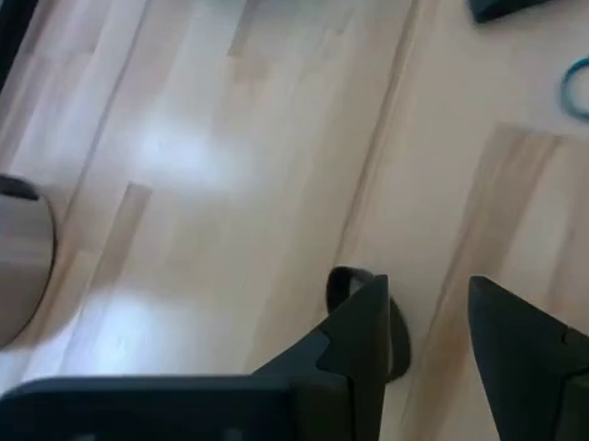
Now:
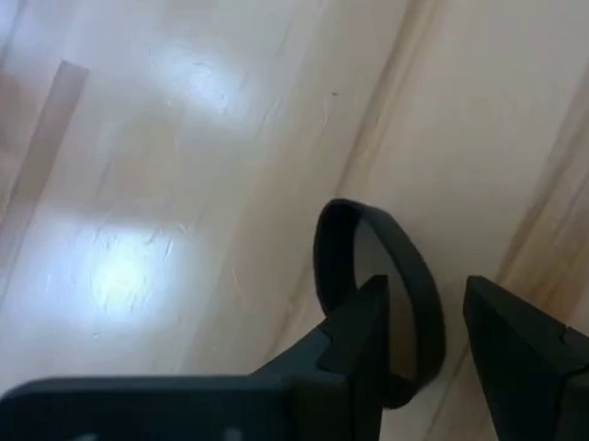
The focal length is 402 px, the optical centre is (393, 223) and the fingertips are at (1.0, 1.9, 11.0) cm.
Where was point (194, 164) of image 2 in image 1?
[235, 252]
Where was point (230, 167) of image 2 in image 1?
[261, 252]
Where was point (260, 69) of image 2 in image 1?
[279, 183]
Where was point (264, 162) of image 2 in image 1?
[285, 246]
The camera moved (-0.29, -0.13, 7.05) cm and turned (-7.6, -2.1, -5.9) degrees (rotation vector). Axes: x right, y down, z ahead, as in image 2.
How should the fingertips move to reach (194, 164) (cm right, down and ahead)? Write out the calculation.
Same point in image 1: (235, 252)
Lens distortion: small
Without the rotation = (235, 252) rotated by (7.6, 2.1, 5.9) degrees = (252, 183)
Disparity in x = 252 - 194 = 58 px
Pixels from centre = 252 - 393 = -141 px
Depth = (focal length * move right - pixels from centre * move ahead) / disparity = (402 * (-0.29) - (-141) * 7.05) / 58 = (-116.58 - (-994.05)) / 58 = 877.47 / 58 = 15.1 cm
Right of the camera = (x - centre x) * depth / focal length = (194 - 393) * 15.1 / 402 = -7.5 cm
Down from the camera = (y - centre y) * depth / focal length = (164 - 223) * 15.1 / 402 = -2.2 cm
Offset = (right, down, depth) - fingertips = (-7.5, -2.2, 15.1) - (1.0, 1.9, 11.0) = (-8.5, -4.1, 4.1) cm
Between the fingers? no
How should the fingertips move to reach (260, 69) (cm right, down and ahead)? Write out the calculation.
Same point in image 1: (279, 183)
Lens distortion: small
Without the rotation = (279, 183) rotated by (7.6, 2.1, 5.9) degrees = (300, 118)
Disparity in y = 118 - 69 = 49 px
Pixels from centre = 118 - 223 = -105 px
Depth = (focal length * move down - pixels from centre * move ahead) / disparity = (402 * (-0.13) - (-105) * 7.05) / 49 = (-52.26 - (-740.25)) / 49 = 687.99 / 49 = 14.0 cm
Right of the camera = (x - centre x) * depth / focal length = (260 - 393) * 14.0 / 402 = -4.6 cm
Down from the camera = (y - centre y) * depth / focal length = (69 - 223) * 14.0 / 402 = -5.4 cm
Offset = (right, down, depth) - fingertips = (-4.6, -5.4, 14.0) - (1.0, 1.9, 11.0) = (-5.6, -7.3, 3.0) cm
Between the fingers? no
